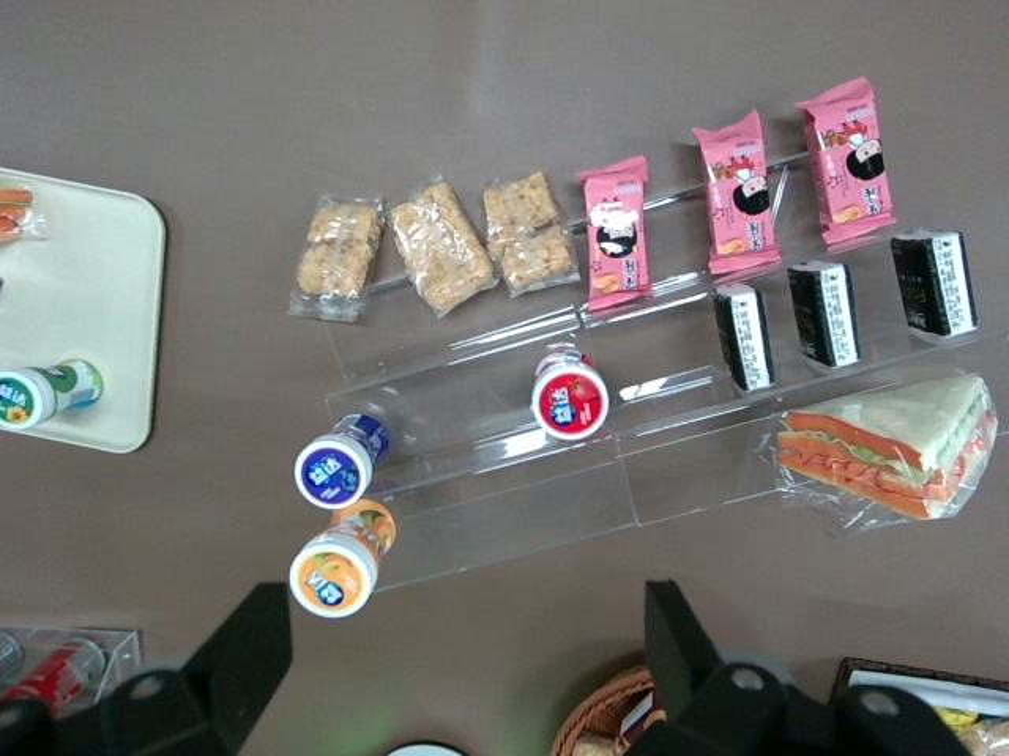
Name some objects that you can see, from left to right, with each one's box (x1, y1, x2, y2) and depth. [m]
white tray: [0, 169, 166, 454]; 0.605 m
clear plastic display stand: [0, 625, 142, 717]; 0.673 m
red can: [2, 638, 106, 715]; 0.637 m
clear plastic display stand: [325, 154, 1009, 589]; 0.625 m
red can: [531, 345, 610, 441]; 0.433 m
brown wicker basket: [550, 666, 654, 756]; 0.642 m
pink snack package: [577, 156, 651, 312]; 0.503 m
pink snack package: [692, 110, 780, 274]; 0.502 m
wrapped sandwich: [777, 375, 996, 518]; 0.347 m
pink snack package: [796, 77, 895, 246]; 0.485 m

